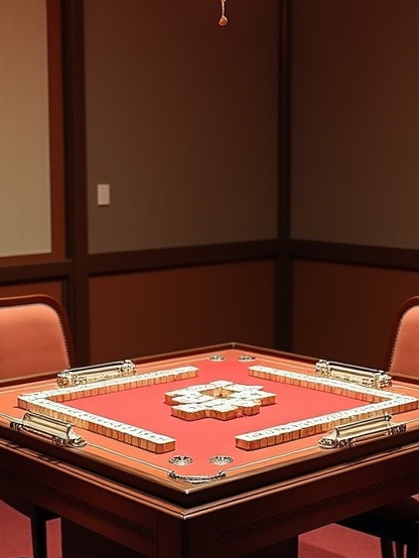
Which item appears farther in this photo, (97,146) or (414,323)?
(97,146)

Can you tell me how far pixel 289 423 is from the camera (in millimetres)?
2277

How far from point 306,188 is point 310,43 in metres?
0.64

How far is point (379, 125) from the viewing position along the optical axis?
4533 mm

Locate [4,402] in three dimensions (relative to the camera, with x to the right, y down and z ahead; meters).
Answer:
(-0.48, 0.29, 2.53)

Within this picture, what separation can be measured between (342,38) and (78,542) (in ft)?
9.08

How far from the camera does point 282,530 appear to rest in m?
1.96

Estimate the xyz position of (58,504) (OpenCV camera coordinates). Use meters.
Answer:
(-0.29, 0.44, 2.10)

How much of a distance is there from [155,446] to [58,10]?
8.39ft

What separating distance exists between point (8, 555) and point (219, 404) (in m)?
1.41

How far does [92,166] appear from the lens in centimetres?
430

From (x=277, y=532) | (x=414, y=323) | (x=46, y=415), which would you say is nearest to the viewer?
(x=277, y=532)

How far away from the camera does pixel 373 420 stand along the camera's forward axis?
223 centimetres

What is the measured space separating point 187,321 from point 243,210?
57 centimetres

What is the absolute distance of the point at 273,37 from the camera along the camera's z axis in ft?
15.9

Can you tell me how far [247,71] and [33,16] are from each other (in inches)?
42.3

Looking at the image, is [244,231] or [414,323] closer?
[414,323]

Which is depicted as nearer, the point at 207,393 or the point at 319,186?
the point at 207,393

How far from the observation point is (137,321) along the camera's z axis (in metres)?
4.51

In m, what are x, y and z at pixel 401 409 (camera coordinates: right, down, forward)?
(0.43, 0.29, 2.38)

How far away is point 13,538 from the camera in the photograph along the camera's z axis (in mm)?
3664

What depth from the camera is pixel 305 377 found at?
8.96 ft

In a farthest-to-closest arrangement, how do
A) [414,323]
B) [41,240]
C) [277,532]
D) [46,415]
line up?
[41,240] > [414,323] > [46,415] > [277,532]
